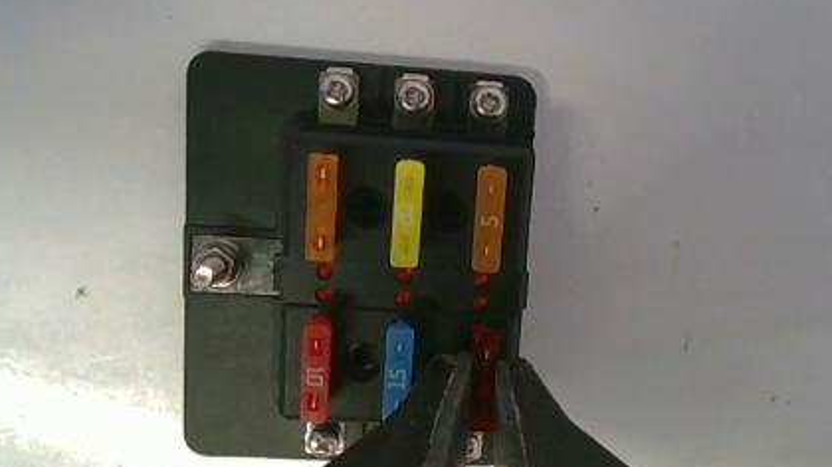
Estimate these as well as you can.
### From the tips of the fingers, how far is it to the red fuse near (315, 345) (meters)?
approx. 0.029 meters

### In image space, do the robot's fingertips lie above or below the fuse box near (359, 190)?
below

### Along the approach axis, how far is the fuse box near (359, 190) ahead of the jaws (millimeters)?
approx. 22 millimeters

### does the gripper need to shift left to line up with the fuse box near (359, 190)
yep

